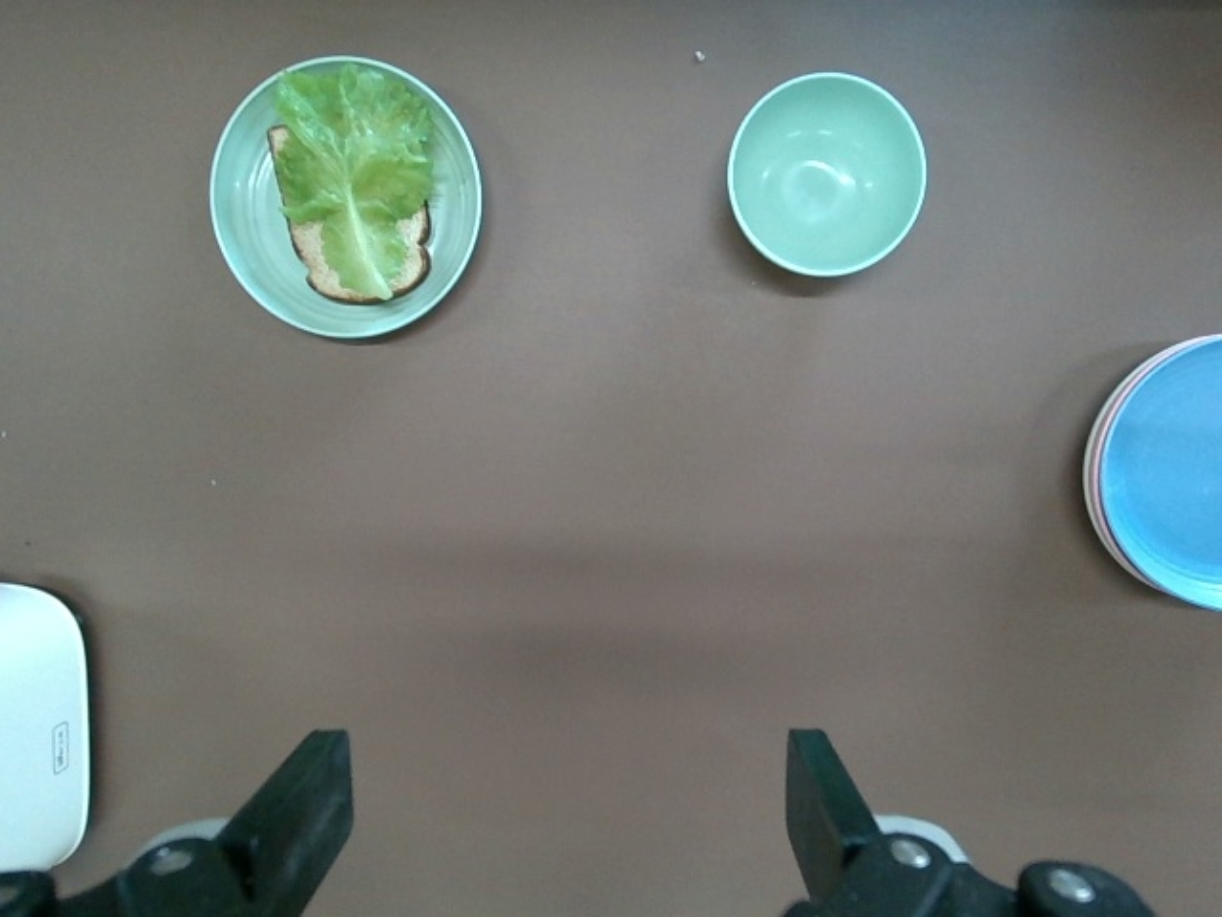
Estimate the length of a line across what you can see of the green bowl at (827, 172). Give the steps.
True size ≈ 13.9 cm
Edges: (726, 175), (927, 175)
Size in pixels = 927 − 726 = 201 px
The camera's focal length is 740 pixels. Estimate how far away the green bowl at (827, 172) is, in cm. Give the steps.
Distance = focal length × true size / size in pixels = 740 × 13.9 / 201 = 51.2 cm
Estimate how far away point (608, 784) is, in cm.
59.4
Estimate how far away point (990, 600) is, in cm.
57.3
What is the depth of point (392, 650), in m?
0.59
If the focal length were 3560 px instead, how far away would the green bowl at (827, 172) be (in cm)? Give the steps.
Distance = focal length × true size / size in pixels = 3560 × 13.9 / 201 = 246.2 cm
